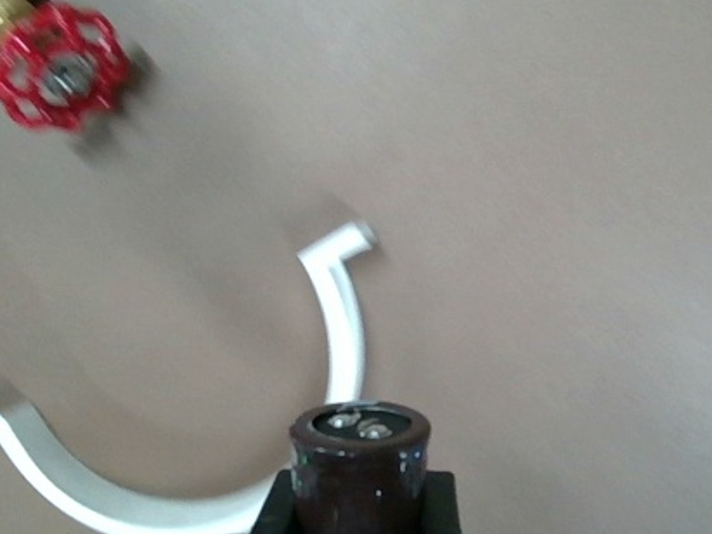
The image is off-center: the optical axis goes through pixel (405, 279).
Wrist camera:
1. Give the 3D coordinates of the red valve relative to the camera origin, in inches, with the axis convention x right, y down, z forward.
[-4.9, -3.1, 9.5]
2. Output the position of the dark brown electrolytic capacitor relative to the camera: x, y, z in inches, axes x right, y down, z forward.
[-0.4, 1.3, 5.2]
